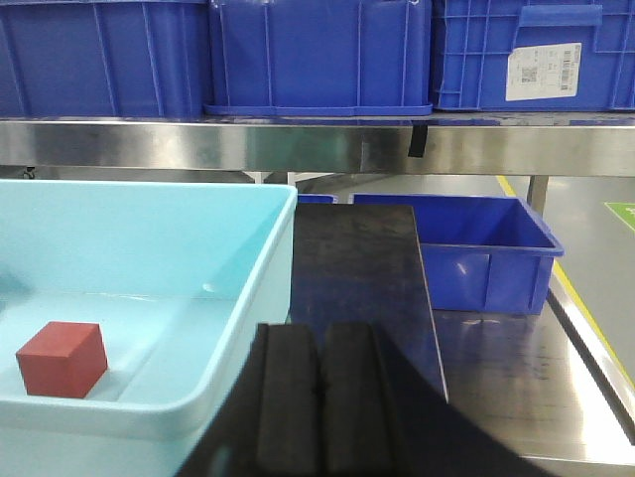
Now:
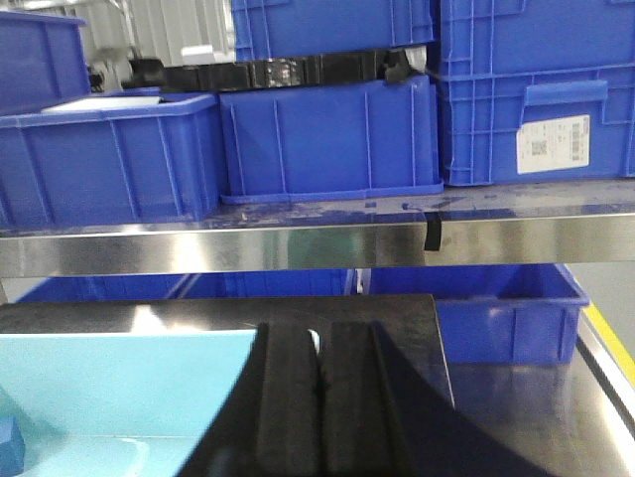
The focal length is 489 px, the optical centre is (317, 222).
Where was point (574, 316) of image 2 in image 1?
[548, 268]
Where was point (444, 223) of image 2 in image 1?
[429, 128]
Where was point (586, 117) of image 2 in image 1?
[578, 45]
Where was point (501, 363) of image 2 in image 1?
[473, 310]
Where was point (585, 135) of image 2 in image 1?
[576, 64]
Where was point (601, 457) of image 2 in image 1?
[563, 395]
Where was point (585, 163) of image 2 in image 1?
[573, 94]
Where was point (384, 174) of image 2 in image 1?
[373, 92]
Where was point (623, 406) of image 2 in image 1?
[588, 352]
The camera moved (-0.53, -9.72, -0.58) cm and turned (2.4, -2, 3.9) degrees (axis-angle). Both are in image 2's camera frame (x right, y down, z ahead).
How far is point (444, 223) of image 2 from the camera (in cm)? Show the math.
In image 1: (429, 128)
Lens distortion: small
With the camera's turn undone = (429, 128) rotated by (-2.4, 2, -3.9) degrees = (440, 140)
Shift in y = 140 - 223 = -83 px
Pixels from centre = 140 - 222 = -82 px
Depth = (focal length · move down - pixels from centre · move ahead) / shift = (489 · (-9.72) - (-82) · (-0.58)) / (-83) = (-4753.08 - 47.56) / (-83) = -4800.64 / (-83) = 57.8 cm
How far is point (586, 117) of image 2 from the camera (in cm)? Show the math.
In image 1: (578, 45)
Lens distortion: small
With the camera's turn undone = (578, 45) rotated by (-2.4, 2, -3.9) degrees = (584, 47)
Shift in y = 47 - 117 = -70 px
Pixels from centre = 47 - 222 = -175 px
Depth = (focal length · move down - pixels from centre · move ahead) / shift = (489 · (-9.72) - (-175) · (-0.58)) / (-70) = (-4753.08 - 101.5) / (-70) = -4854.58 / (-70) = 69.4 cm
